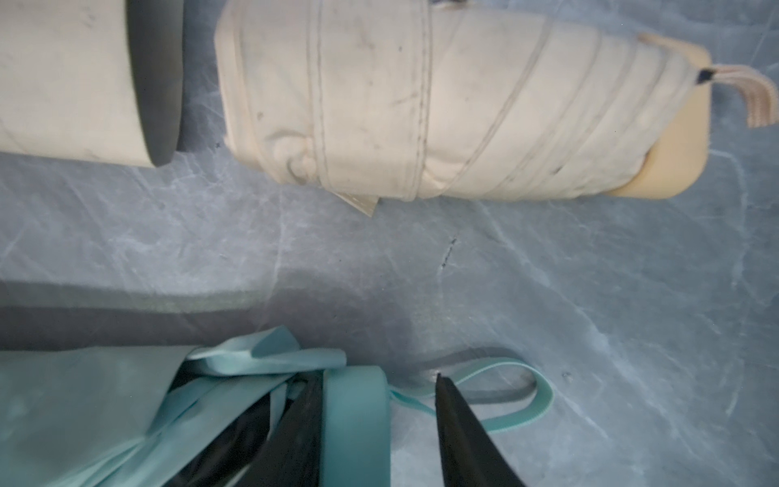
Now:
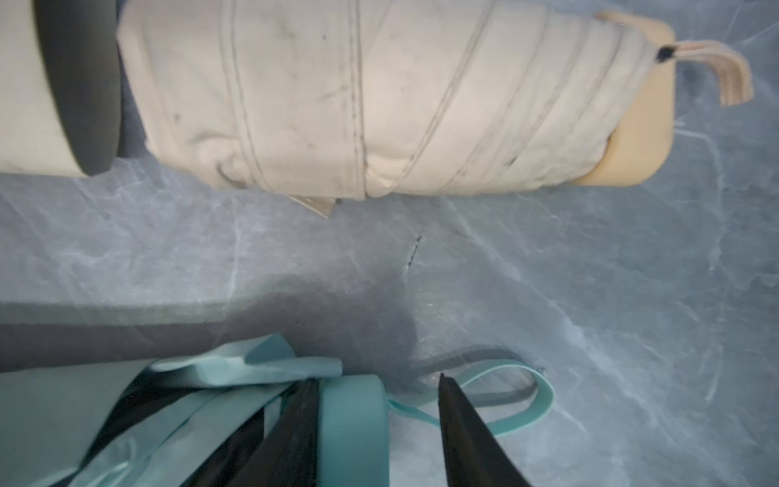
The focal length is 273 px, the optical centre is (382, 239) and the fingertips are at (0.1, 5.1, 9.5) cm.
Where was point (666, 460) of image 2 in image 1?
[686, 472]
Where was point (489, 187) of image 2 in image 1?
[532, 193]
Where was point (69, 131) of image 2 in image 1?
[144, 124]
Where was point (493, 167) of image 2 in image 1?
[539, 175]
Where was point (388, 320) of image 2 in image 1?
[421, 318]
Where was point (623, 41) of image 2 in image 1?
[668, 62]
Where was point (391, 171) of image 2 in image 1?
[446, 174]
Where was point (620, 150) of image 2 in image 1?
[656, 164]
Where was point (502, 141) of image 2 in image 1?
[551, 150]
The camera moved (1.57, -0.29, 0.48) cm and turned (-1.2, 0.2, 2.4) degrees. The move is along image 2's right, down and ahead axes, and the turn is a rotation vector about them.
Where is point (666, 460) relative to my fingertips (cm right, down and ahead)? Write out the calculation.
Same point in image 1: (686, 472)
Lens distortion: small
Without the rotation = (686, 472) rotated by (1.2, -0.2, -2.4) degrees = (688, 449)
Parallax in x = 688 − 666 = 22 px
Pixels from centre = 688 − 382 = 306 px
Depth = (focal length × move right − pixels from centre × move ahead) / parallax = (273 × 1.57 − 306 × 0.48) / 22 = (428.61 − 146.88) / 22 = 281.73 / 22 = 12.8 cm
Right of the camera ≈ 13.3 cm
Down from the camera ≈ 9.7 cm
From the fingertips = (right, down, depth) − fingertips = (13.3, 9.7, 12.8) − (0.1, 5.1, 9.5) = (13.2, 4.6, 3.3) cm
Would closing now pinch that exact spot? no
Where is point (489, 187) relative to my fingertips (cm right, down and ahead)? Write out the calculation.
Same point in image 1: (532, 193)
Lens distortion: small
Without the rotation = (532, 193) rotated by (1.2, -0.2, -2.4) degrees = (529, 181)
Parallax in x = 529 − 489 = 40 px
Pixels from centre = 529 − 382 = 147 px
Depth = (focal length × move right − pixels from centre × move ahead) / parallax = (273 × 1.57 − 147 × 0.48) / 40 = (428.61 − 70.56) / 40 = 358.05 / 40 = 9.0 cm
Right of the camera = (x − centre x) × depth / focal length = (489 − 382) × 9.0 / 273 = 3.5 cm
Down from the camera = (y − centre y) × depth / focal length = (187 − 239) × 9.0 / 273 = -1.7 cm
From the fingertips = (right, down, depth) − fingertips = (3.5, -1.7, 9.0) − (0.1, 5.1, 9.5) = (3.4, -6.8, -0.5) cm
Would closing now pinch that exact spot? no
